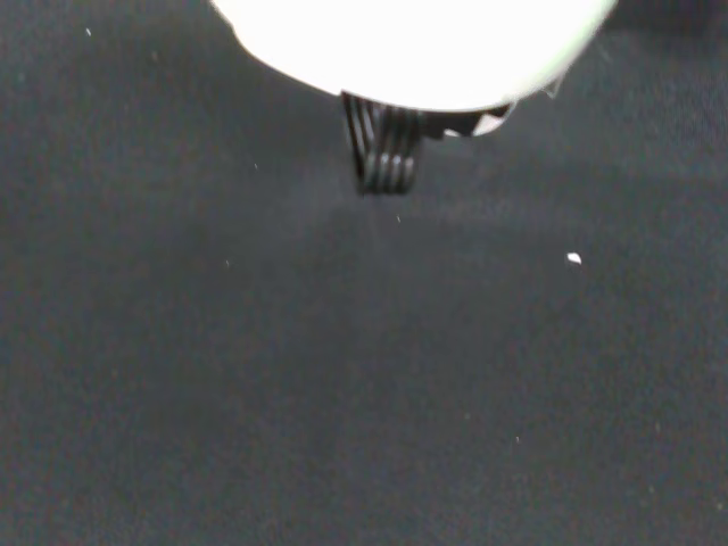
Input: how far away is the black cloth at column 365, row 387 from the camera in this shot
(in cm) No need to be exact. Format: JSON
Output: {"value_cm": 21}
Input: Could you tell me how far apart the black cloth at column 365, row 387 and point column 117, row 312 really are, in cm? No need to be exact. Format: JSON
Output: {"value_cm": 8}
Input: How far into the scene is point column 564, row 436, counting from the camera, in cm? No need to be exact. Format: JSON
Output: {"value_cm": 20}
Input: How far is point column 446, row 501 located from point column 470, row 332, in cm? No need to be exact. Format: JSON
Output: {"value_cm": 5}
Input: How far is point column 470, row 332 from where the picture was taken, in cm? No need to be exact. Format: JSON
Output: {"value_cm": 21}
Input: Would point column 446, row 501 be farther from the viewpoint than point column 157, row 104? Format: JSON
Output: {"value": false}
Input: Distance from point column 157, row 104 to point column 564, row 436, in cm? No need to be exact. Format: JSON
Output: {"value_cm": 17}
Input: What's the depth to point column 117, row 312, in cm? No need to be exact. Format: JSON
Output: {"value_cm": 22}
